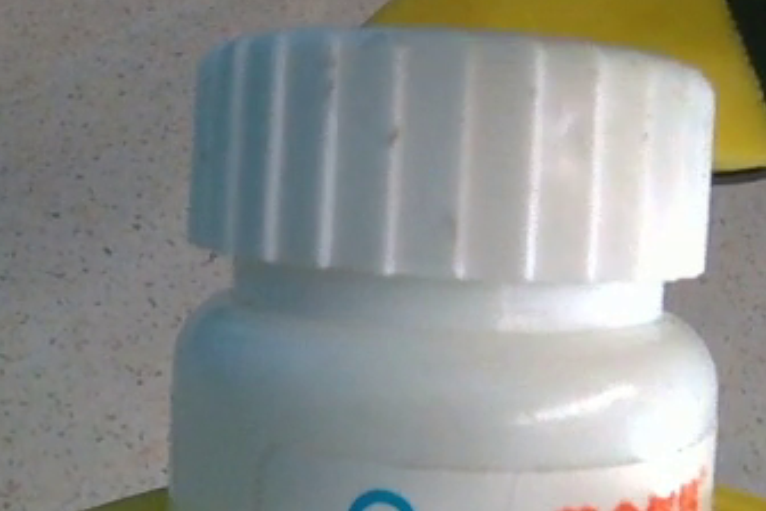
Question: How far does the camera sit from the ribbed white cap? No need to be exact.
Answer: 0.05 m.

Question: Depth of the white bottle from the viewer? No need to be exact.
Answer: 0.05 m.

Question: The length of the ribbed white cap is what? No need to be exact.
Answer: 0.04 m.

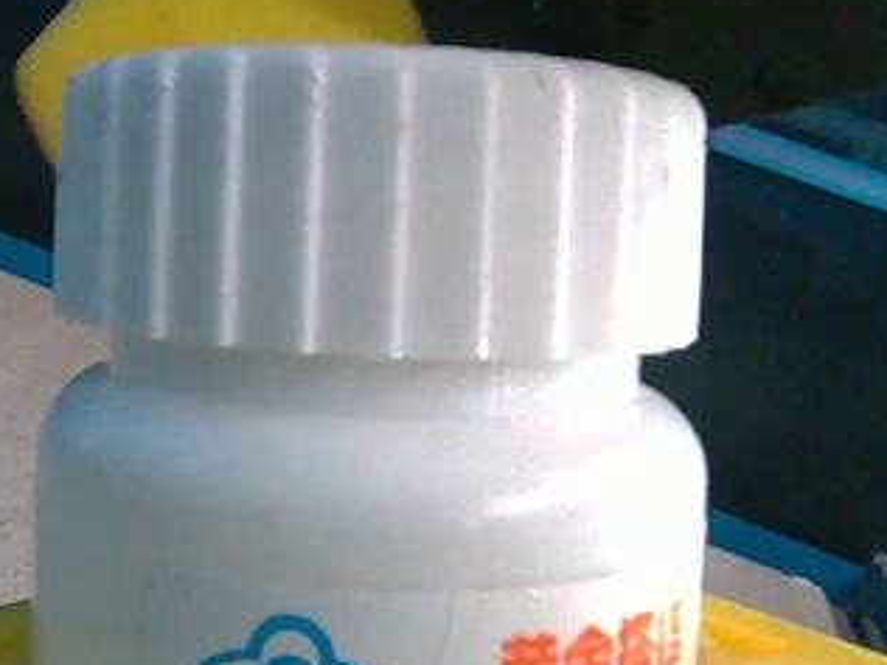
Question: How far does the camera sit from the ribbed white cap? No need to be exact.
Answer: 0.05 m.

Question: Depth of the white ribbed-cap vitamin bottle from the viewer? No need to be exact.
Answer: 0.05 m.

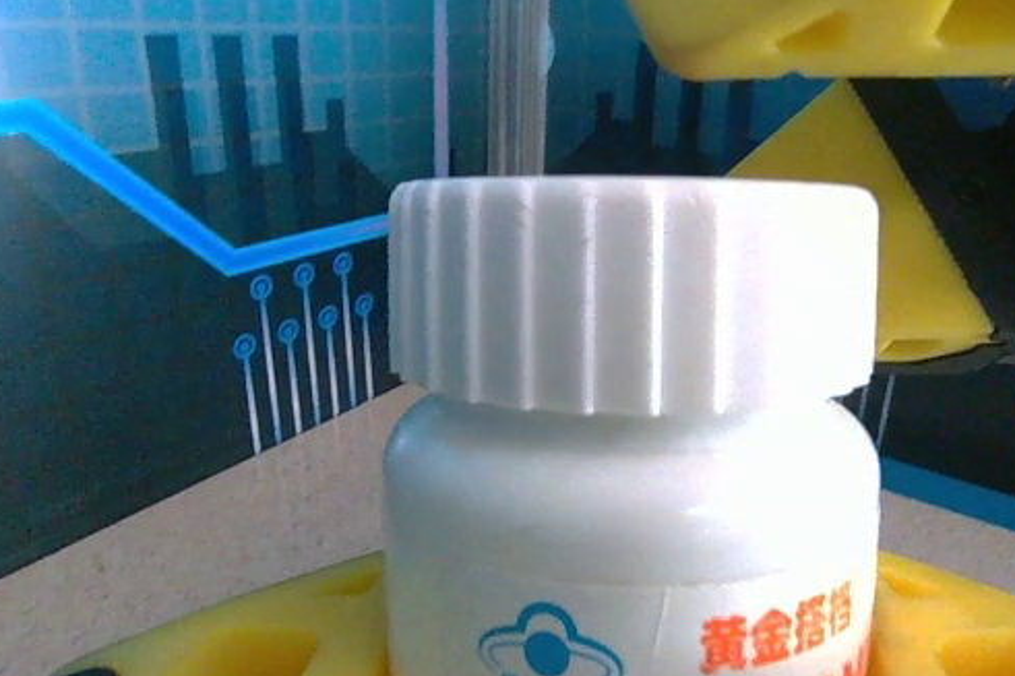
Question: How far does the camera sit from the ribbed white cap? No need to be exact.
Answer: 0.05 m.

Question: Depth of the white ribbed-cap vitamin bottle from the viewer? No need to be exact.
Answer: 0.05 m.

